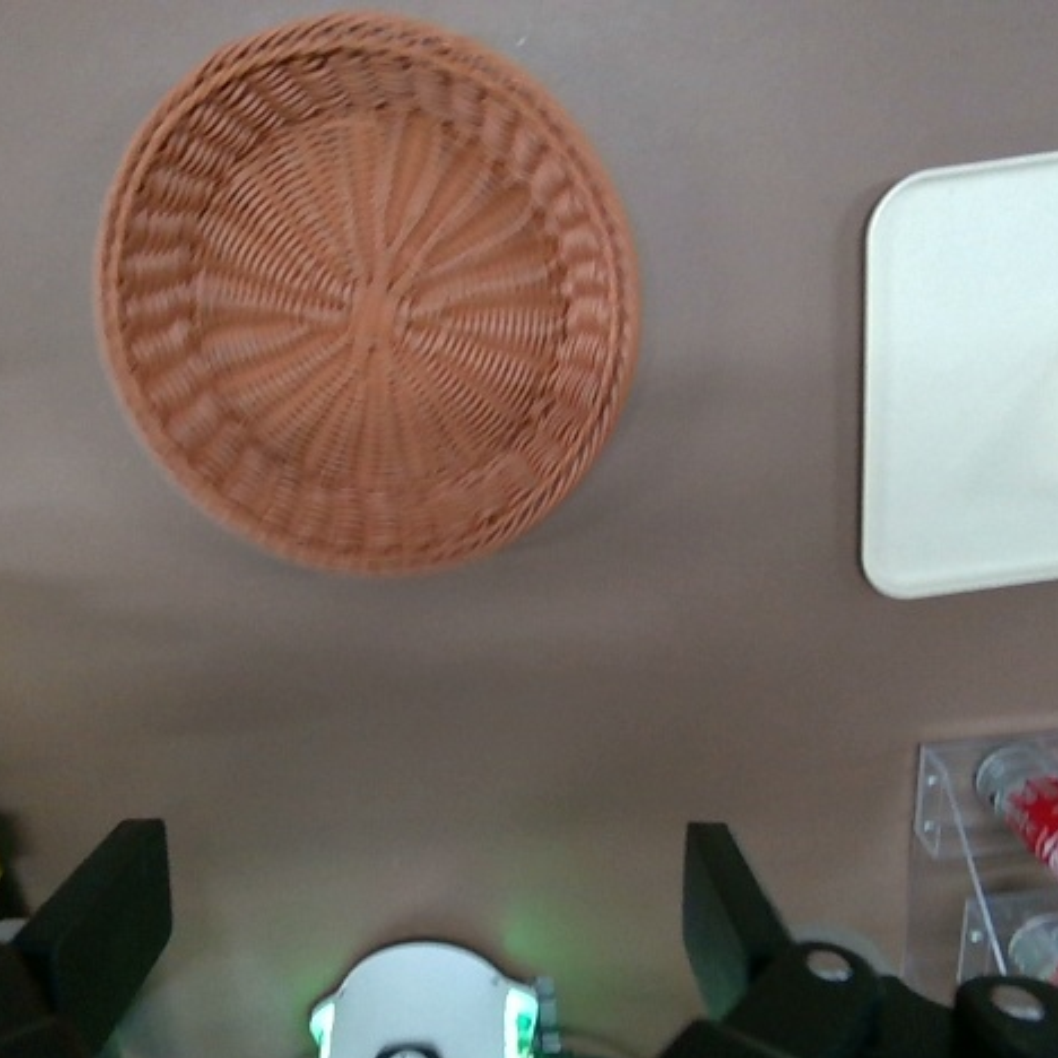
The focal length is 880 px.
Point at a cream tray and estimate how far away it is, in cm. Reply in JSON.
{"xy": [968, 405], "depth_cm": 54.8}
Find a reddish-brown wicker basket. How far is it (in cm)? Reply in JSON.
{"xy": [369, 288], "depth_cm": 50.8}
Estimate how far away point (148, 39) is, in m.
0.470
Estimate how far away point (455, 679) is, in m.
0.618
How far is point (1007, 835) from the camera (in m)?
0.661
